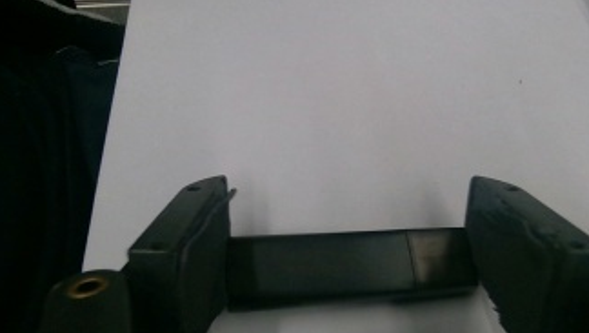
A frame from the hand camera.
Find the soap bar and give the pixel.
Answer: Not found
